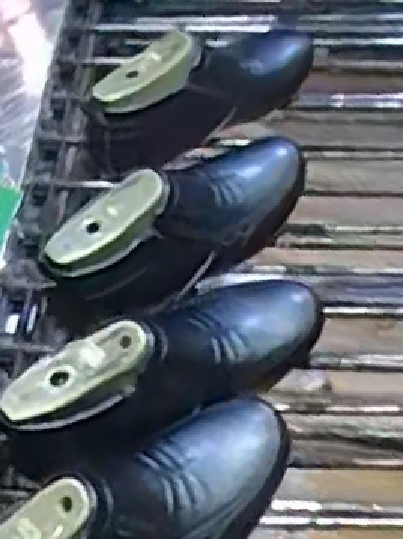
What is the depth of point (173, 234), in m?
0.70
